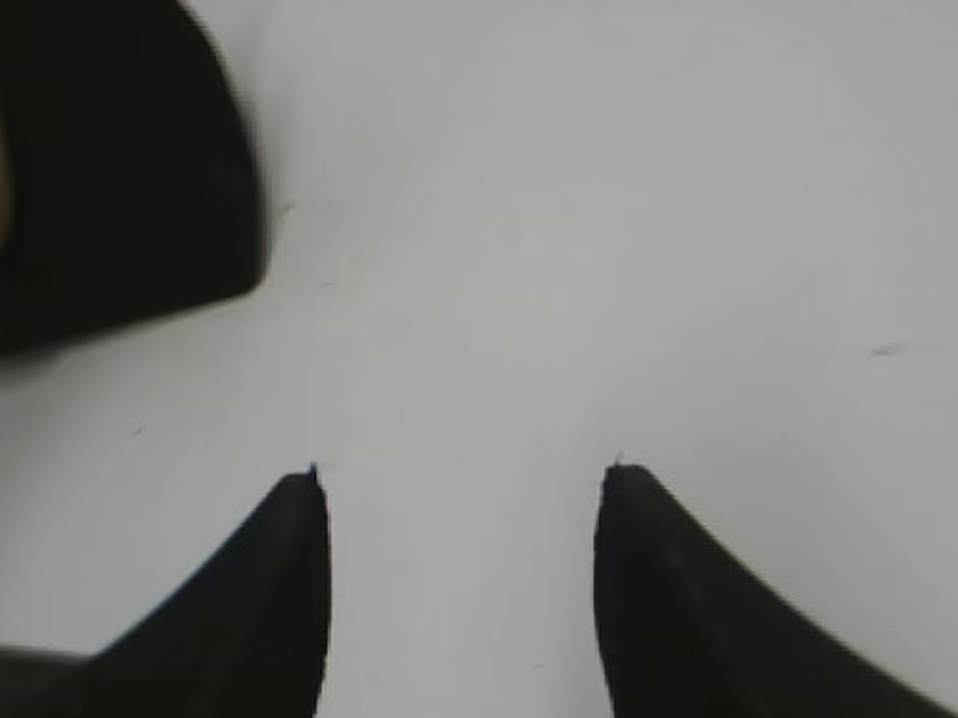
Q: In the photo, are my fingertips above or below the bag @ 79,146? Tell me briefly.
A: In the photo, the fingertips are below the bag @ 79,146.
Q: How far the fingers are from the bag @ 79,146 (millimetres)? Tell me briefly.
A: The bag @ 79,146 sits 321 millimetres from the gripper's fingertips.
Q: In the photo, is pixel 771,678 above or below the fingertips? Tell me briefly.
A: In the photo, pixel 771,678 is below the fingertips.
